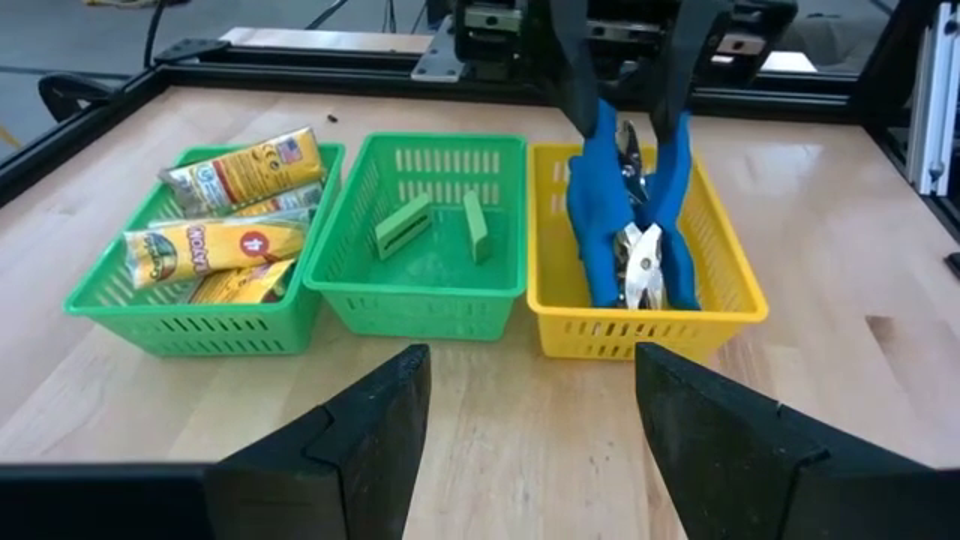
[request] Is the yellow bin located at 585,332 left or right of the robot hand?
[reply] Right
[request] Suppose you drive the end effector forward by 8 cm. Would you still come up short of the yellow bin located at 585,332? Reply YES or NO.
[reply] YES
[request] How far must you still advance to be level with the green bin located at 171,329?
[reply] 13.1 cm
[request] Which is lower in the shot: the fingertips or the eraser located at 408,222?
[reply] The fingertips
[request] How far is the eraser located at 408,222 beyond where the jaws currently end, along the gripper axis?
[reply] 23.6 cm
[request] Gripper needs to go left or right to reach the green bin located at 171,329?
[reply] Left
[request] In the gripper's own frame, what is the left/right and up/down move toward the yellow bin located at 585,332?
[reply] Right 4.0 cm / down 5.5 cm
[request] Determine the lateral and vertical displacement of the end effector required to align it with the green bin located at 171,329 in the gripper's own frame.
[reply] Left 17.4 cm / down 5.8 cm
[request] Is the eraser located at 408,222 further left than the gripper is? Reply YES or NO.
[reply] YES
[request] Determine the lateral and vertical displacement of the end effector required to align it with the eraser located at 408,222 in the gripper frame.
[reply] Left 6.4 cm / down 2.6 cm
